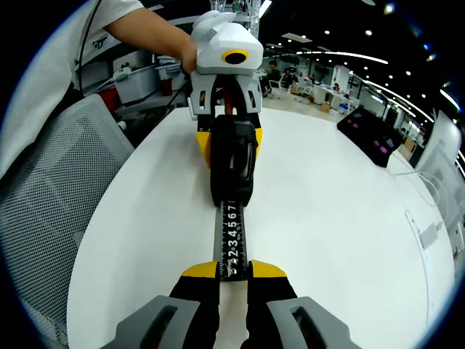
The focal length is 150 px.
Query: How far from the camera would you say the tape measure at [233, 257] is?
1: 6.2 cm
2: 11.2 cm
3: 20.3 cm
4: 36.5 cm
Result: 2
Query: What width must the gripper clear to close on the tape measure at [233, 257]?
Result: 2.0 cm
